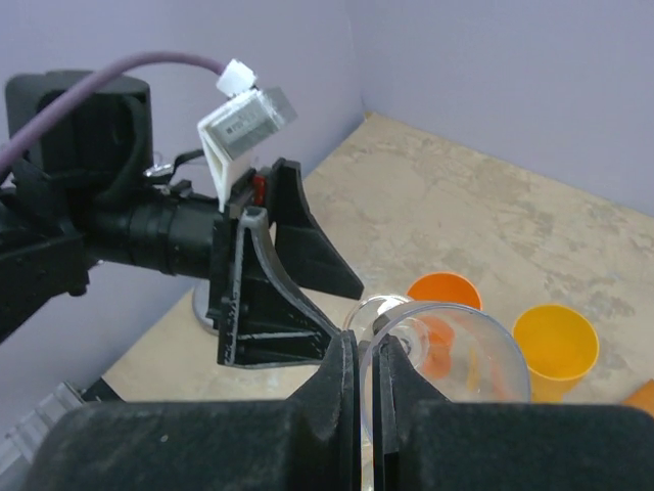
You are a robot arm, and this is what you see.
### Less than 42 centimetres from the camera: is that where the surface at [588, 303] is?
No

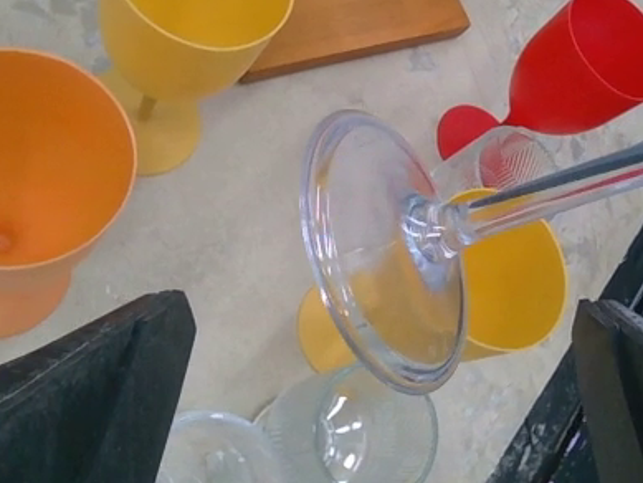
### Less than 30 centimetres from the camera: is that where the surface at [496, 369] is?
No

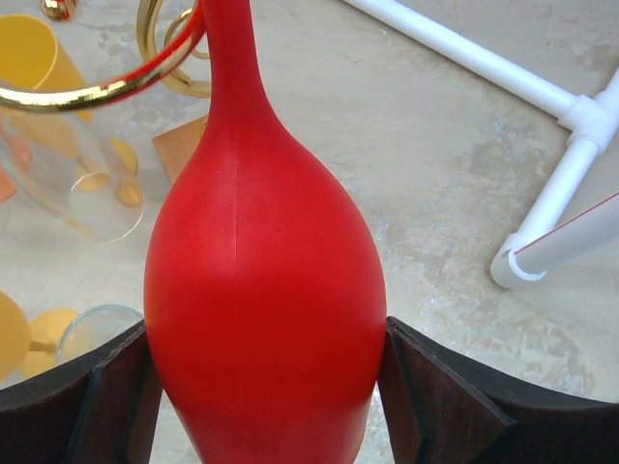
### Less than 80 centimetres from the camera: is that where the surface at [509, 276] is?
Yes

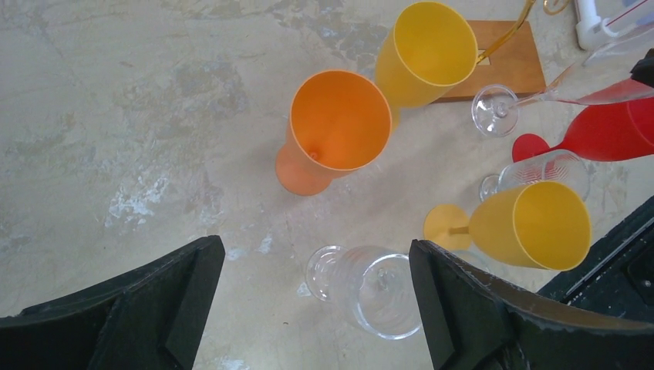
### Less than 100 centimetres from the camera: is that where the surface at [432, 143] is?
Yes

